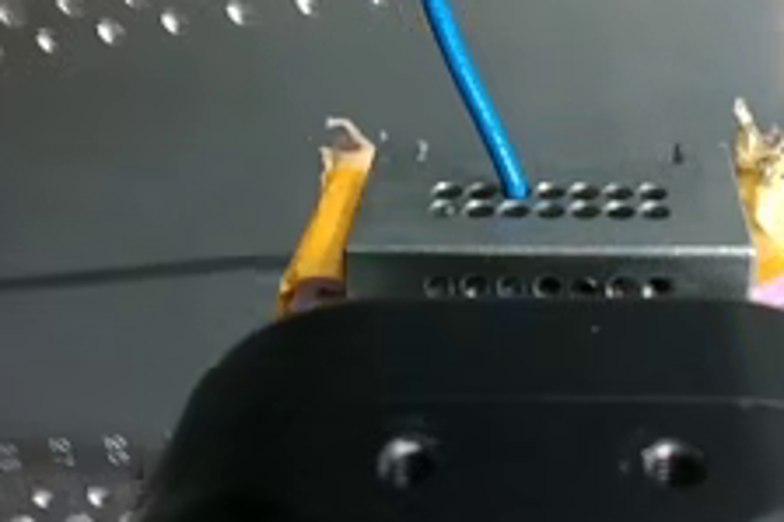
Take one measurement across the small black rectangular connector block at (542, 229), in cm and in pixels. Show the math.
True size: about 4.1 cm
Opposite edges: (355, 229), (743, 229)
Size in pixels = 743 - 355 = 388 px
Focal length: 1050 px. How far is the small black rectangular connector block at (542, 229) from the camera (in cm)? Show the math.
Depth = focal length * true size / size in pixels = 1050 * 4.1 / 388 = 11.1 cm
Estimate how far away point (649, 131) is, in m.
0.288
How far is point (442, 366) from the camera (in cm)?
8.2
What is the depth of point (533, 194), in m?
0.116
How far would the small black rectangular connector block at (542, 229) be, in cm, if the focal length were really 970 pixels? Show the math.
Depth = focal length * true size / size in pixels = 970 * 4.1 / 388 = 10.2 cm
